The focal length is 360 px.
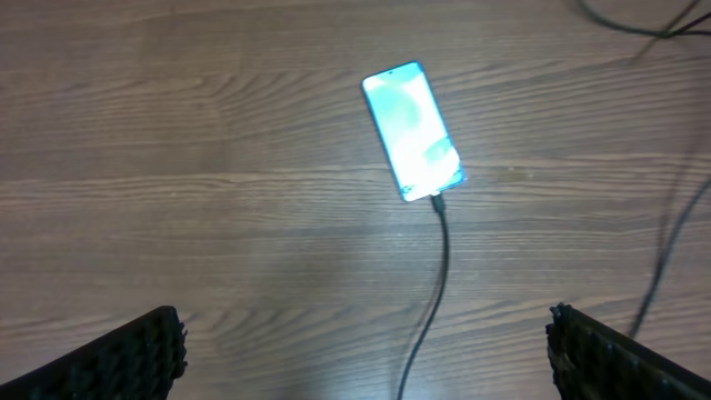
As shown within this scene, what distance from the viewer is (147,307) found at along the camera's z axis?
418 mm

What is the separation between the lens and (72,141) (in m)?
0.441

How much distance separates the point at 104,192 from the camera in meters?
0.433

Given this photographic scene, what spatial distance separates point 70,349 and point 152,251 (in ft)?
0.478

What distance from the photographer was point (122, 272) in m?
0.423

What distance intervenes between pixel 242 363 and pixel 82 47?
17.35 inches

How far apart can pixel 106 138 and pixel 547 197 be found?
535 mm

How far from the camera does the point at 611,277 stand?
0.409 meters

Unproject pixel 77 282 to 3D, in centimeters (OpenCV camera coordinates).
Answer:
(-33.0, 9.7, 42.3)

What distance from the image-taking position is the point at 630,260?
0.410m

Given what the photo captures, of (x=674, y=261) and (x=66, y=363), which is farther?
(x=674, y=261)

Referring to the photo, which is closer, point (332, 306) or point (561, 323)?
point (561, 323)

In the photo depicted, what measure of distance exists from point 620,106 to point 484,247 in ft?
0.782

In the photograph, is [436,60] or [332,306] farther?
[436,60]

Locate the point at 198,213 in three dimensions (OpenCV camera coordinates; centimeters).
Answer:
(-18.7, 1.6, 42.7)

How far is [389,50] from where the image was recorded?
0.443 meters

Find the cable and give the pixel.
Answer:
(447, 260)

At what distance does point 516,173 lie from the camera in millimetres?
423

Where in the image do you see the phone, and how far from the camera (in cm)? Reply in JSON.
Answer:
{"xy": [413, 131], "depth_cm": 42.3}
